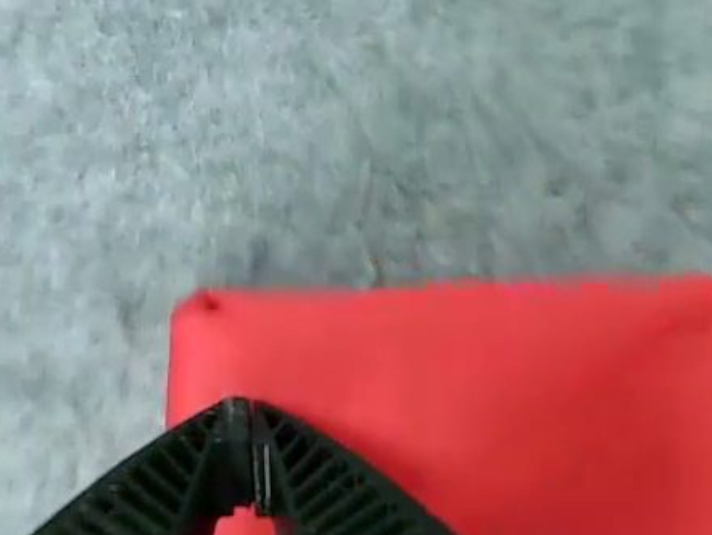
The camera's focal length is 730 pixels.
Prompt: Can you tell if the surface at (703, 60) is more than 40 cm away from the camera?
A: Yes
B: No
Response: B

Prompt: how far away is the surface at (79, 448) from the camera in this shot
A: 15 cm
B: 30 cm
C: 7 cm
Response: A

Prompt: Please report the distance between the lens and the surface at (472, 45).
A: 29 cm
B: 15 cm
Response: B

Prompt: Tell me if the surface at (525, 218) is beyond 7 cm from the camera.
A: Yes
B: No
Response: A

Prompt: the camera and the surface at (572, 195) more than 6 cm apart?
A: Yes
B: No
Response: A

